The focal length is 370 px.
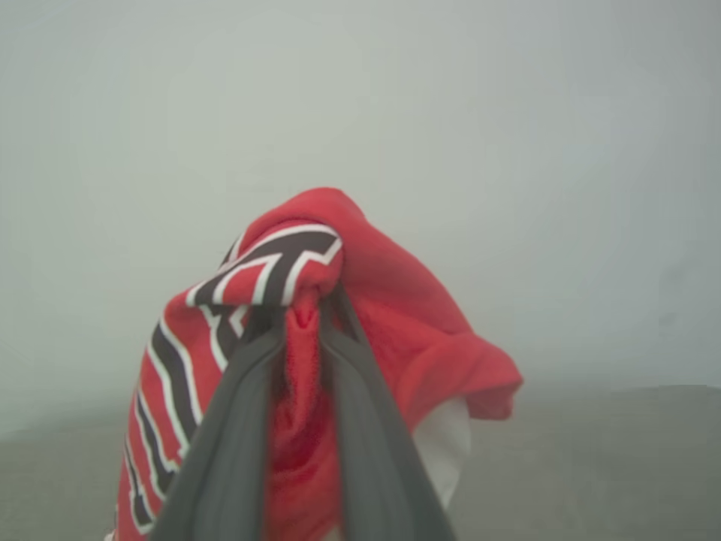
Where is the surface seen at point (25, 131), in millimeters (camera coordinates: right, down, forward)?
(-411, -171, 392)

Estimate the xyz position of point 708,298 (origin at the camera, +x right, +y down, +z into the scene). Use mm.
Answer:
(639, 52, 720)

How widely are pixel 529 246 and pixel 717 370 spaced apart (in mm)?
582

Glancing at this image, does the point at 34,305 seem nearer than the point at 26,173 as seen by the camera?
No

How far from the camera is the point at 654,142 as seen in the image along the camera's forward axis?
1.883ft

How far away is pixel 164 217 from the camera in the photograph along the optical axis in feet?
1.531

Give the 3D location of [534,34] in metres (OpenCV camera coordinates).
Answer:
(0.222, -0.304, 0.478)

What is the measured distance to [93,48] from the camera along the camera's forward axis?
37.8 centimetres

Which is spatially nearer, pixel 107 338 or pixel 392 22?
pixel 392 22

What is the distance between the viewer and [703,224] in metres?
0.649

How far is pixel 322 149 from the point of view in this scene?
0.477 m

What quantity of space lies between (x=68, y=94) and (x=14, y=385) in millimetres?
465

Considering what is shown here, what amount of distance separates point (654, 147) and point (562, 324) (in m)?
0.308

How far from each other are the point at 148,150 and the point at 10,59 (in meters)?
0.180

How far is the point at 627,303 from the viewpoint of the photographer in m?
0.683

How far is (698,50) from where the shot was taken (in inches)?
21.00

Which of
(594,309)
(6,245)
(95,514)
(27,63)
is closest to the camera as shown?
(95,514)

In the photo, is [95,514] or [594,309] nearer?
[95,514]

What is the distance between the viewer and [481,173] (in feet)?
1.755

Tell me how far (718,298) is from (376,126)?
0.729 meters

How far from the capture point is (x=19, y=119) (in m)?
0.386

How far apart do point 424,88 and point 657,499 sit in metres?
0.524

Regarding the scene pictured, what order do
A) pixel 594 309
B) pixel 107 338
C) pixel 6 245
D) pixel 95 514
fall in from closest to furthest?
pixel 95 514 < pixel 6 245 < pixel 107 338 < pixel 594 309
